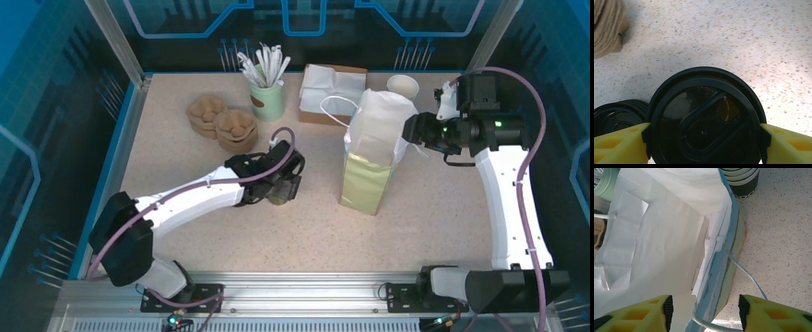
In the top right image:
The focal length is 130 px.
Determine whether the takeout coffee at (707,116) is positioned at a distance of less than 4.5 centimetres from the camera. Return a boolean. false
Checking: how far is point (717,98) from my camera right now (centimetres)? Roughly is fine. Estimated at 9 centimetres.
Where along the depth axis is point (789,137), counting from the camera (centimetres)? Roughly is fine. 7 centimetres, roughly.
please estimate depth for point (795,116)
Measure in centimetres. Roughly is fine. Its depth is about 19 centimetres.
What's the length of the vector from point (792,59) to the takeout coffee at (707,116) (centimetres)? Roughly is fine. It's about 18 centimetres.
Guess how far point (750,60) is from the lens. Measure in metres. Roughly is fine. 0.21 metres from the camera.
